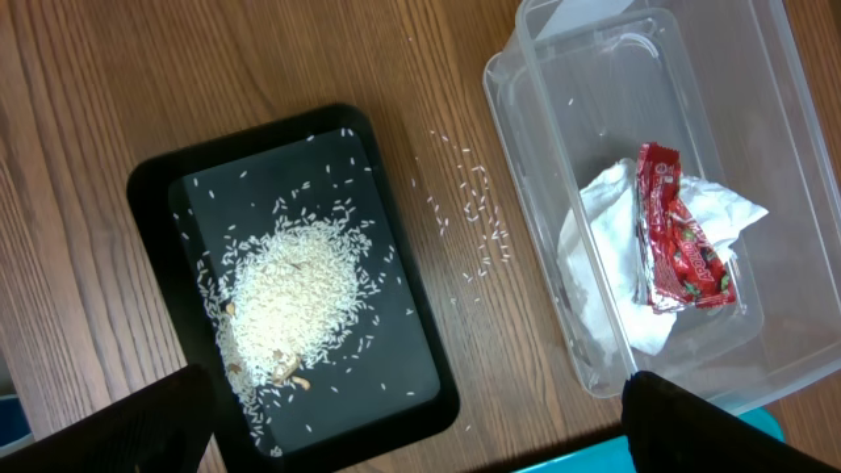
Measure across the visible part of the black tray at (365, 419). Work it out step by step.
Real size: about 19.2 cm
Opposite edges: (177, 336), (412, 259)
Size in the image = sqrt((412 - 177)^2 + (336 - 259)^2) = 247 px
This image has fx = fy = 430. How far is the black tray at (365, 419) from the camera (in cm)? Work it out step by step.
Depth = focal length * real size / size in the image = 430 * 19.2 / 247 = 33.4 cm
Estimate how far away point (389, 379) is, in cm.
37.0
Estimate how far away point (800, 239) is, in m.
0.329
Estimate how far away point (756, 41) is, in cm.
31.5
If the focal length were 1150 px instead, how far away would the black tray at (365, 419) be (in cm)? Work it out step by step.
Depth = focal length * real size / size in the image = 1150 * 19.2 / 247 = 89.4 cm
